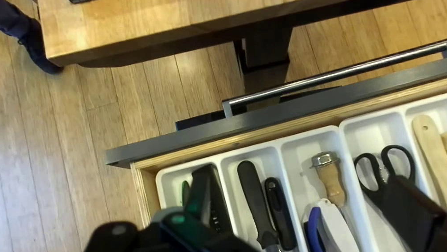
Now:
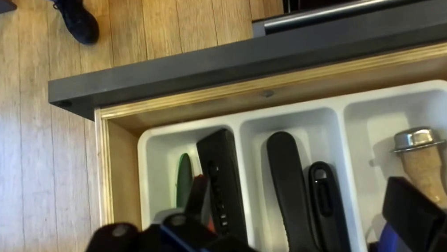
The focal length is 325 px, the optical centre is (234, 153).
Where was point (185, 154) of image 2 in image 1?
[185, 181]
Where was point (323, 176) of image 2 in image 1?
[273, 186]
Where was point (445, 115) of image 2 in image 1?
[337, 144]
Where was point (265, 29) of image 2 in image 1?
[230, 105]
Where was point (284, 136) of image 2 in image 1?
[247, 163]
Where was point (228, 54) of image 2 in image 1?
[212, 128]
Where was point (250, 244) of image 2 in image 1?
[236, 235]
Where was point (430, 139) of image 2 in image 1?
[330, 159]
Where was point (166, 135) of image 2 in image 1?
[173, 171]
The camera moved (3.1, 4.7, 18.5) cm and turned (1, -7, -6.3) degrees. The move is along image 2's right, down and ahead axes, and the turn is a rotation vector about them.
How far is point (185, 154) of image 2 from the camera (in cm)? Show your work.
In image 1: (185, 181)
Lens distortion: small
Without the rotation = (185, 181) rotated by (-1, 7, 6.3) degrees = (222, 183)
Disparity in x = 222 - 185 = 37 px
Pixels from centre = 222 - 234 = -12 px
Depth = (focal length · move right - pixels from centre · move ahead) / disparity = (325 · 3.1 - (-12) · 18.5) / 37 = (1007.5 - (-222)) / 37 = 1229.5 / 37 = 33.2 cm
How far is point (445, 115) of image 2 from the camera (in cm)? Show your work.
In image 1: (337, 144)
Lens distortion: small
Without the rotation = (337, 144) rotated by (-1, 7, 6.3) degrees = (383, 164)
Disparity in x = 383 - 445 = -62 px
Pixels from centre = 383 - 234 = 149 px
Depth = (focal length · move right - pixels from centre · move ahead) / disparity = (325 · 3.1 - 149 · 18.5) / (-62) = (1007.5 - 2756.5) / (-62) = -1749 / (-62) = 28.2 cm
